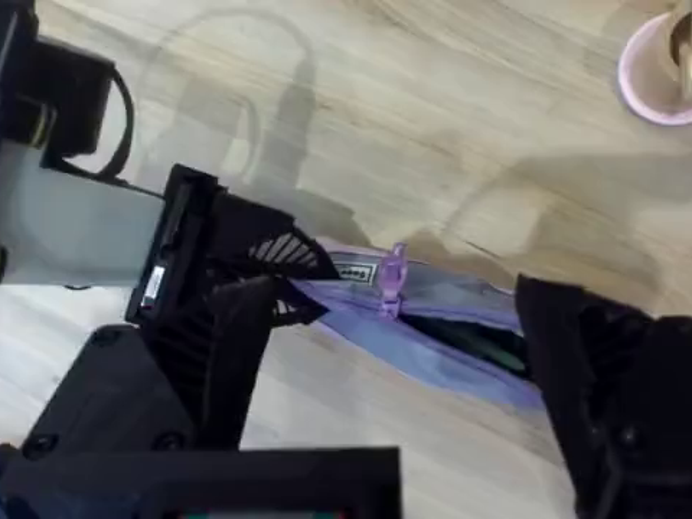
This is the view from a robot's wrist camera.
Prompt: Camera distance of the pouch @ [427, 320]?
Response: Estimated at 35.3 centimetres.

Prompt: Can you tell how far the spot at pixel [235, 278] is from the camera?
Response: Somewhere near 35.5 centimetres.

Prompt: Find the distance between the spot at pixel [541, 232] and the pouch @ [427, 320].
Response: About 12.9 centimetres apart.

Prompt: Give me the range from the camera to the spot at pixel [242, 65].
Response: I'd say 46.8 centimetres.

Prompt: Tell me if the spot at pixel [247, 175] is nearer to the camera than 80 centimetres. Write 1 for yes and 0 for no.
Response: 1

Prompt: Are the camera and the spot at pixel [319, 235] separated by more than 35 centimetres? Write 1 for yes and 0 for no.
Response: 1

